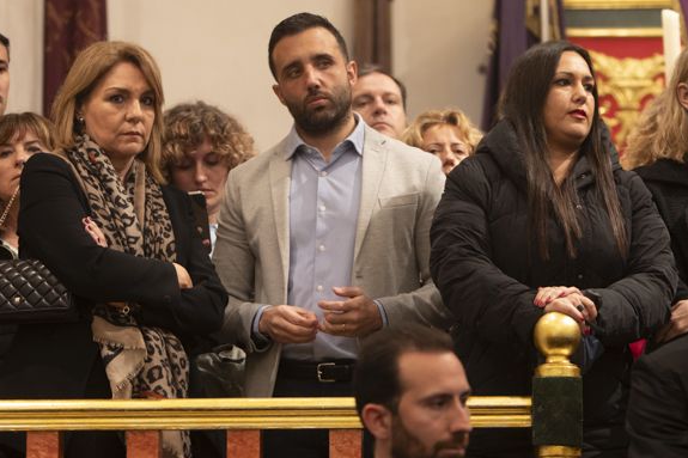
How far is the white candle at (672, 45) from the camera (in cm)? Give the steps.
Edges: (665, 8), (669, 82)
Physical size ~ 27.3 cm
Apparent size = sqrt((669 - 665)**2 + (82 - 8)**2) = 74 px
Focal length ~ 3570 px
Distance = focal length * physical size / apparent size = 3570 * 27.3 / 74 = 1317.0 cm
